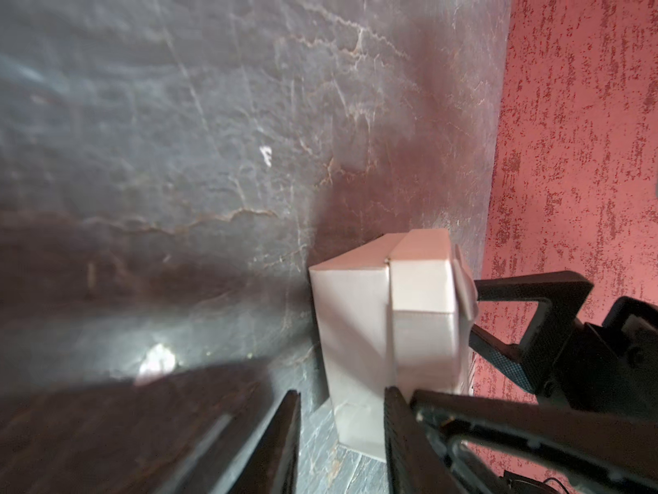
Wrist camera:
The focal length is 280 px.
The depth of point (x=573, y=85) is 48.6 centimeters.
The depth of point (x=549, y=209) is 51.5 centimeters.
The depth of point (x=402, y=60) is 15.7 centimeters.
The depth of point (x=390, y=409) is 8.3 centimeters.
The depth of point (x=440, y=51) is 20.9 centimeters.
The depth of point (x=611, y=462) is 6.0 centimeters.
